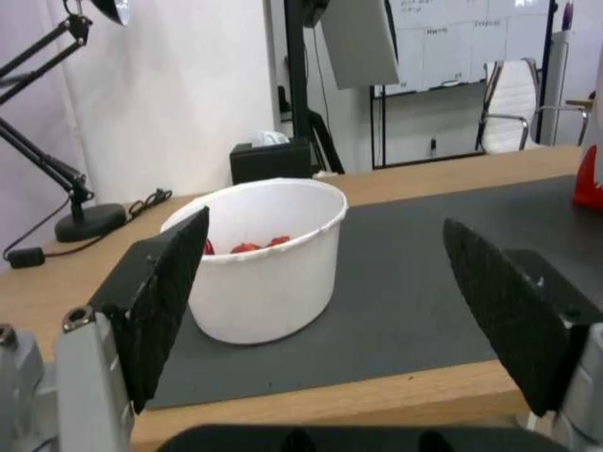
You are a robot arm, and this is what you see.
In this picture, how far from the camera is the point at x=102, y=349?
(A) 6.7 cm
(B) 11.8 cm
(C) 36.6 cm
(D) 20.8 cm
(A)
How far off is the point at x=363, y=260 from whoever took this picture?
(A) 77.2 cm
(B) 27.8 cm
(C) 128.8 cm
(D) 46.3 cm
(D)
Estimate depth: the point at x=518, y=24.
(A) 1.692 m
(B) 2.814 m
(B)
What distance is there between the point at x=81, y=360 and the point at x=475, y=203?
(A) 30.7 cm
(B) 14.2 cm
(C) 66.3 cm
(C)
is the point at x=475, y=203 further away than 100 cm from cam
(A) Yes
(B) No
(B)
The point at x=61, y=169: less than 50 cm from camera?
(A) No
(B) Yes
(A)
